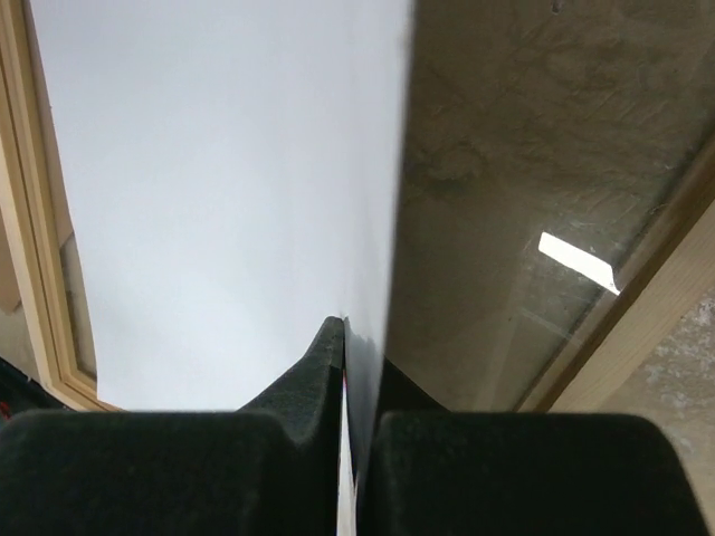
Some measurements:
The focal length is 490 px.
Q1. Out of the spot at pixel (114,395) and the spot at pixel (95,94), which is closer in?
A1. the spot at pixel (95,94)

Q2. Work out how far the spot at pixel (611,281) is from the camera's viewpoint.
A2. ~17.6 centimetres

Q3. Could you estimate how much farther the spot at pixel (249,105) is from the camera than the spot at pixel (446,499)?
A3. ~17.5 centimetres

Q4. How far does the spot at pixel (68,37) lie from the point of view of this shot?
A4. ~22.8 centimetres

Q5. Find the depth of the spot at pixel (543,254).
A5. ~18.3 centimetres

